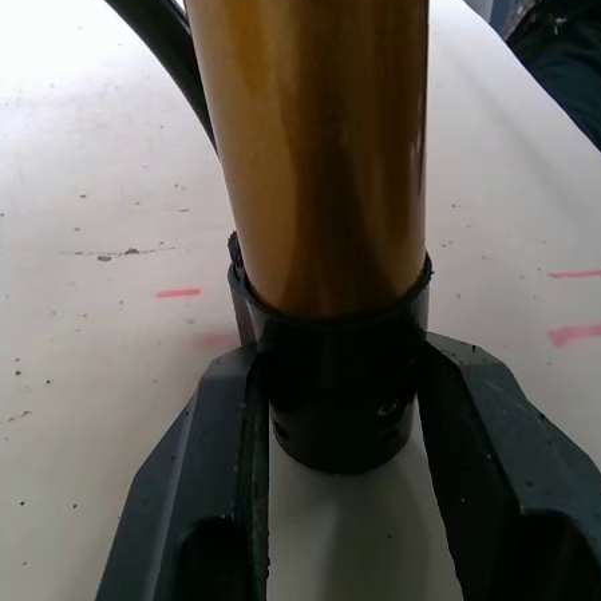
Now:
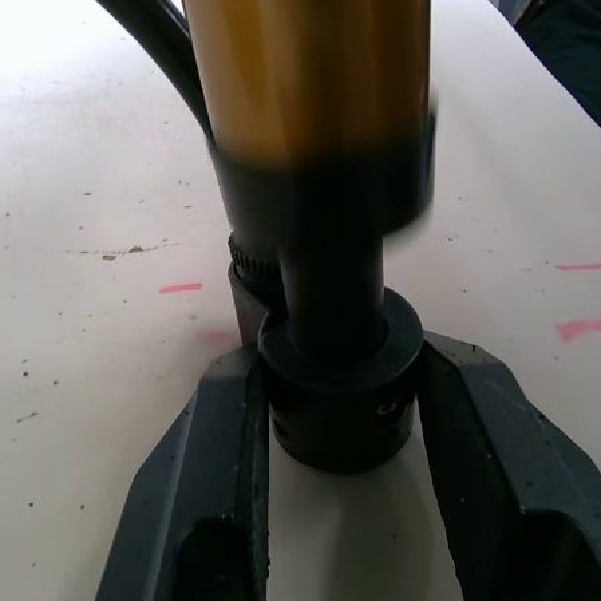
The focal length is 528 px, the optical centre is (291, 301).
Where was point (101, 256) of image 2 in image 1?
[96, 257]
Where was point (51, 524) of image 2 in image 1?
[43, 524]
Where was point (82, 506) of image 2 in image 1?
[74, 506]
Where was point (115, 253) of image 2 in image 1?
[111, 255]
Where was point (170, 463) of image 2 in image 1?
on the gripper
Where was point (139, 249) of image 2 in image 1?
[135, 251]
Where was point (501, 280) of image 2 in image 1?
[495, 286]
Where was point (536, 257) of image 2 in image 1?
[529, 265]
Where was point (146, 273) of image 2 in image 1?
[142, 275]
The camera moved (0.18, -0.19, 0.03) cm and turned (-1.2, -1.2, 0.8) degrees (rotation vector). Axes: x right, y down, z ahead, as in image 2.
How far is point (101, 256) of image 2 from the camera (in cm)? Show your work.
In image 1: (96, 257)
Lens distortion: small
Without the rotation = (96, 257) rotated by (1.2, 1.2, -0.8) degrees = (107, 249)
Shift in y = 249 - 256 = -7 px, too small to triangulate
Estimated depth: about 15.0 cm
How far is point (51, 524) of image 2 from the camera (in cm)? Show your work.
In image 1: (43, 524)
Lens distortion: small
Without the rotation = (43, 524) rotated by (1.2, 1.2, -0.8) degrees = (61, 512)
Shift in y = 512 - 524 = -12 px
Pixels from centre = 512 - 301 = 211 px
Depth = (focal length * move down - pixels from centre * move ahead) / shift = (528 * (-0.19) - 211 * 0.03) / (-12) = (-100.32 - 6.33) / (-12) = -106.65 / (-12) = 8.9 cm
